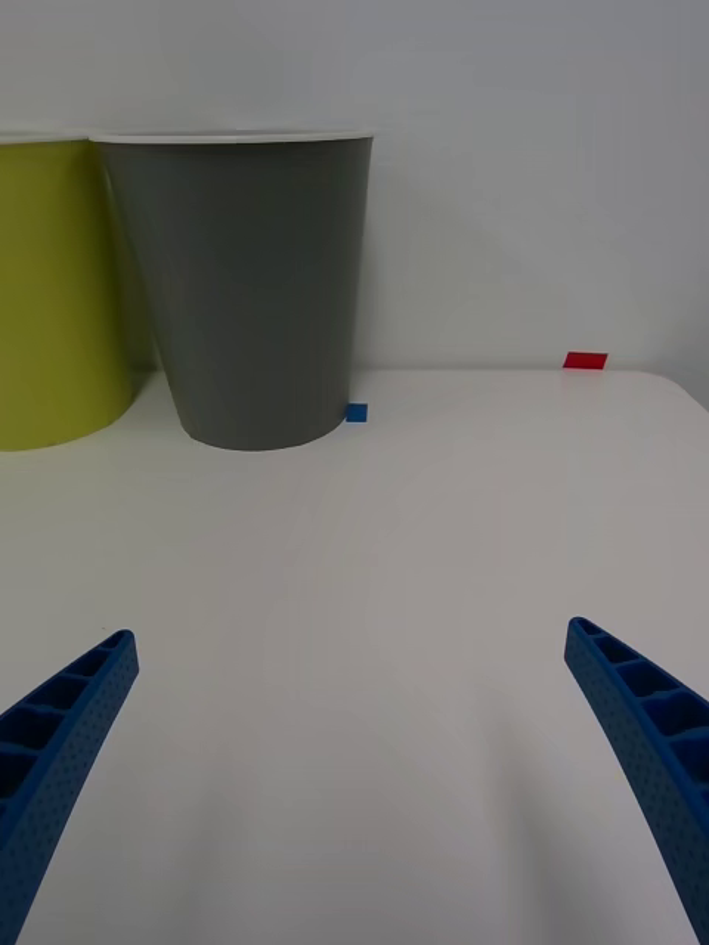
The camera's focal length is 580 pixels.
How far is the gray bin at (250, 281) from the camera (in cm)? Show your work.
Real size ~ 23.1 cm
Edges: (231, 136), (231, 449)
Size in the image = 449 - 136 = 313 px
Distance = focal length * real size / size in the image = 580 * 23.1 / 313 = 42.8 cm
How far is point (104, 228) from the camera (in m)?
0.46
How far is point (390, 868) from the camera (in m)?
0.21
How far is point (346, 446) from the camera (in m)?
0.49
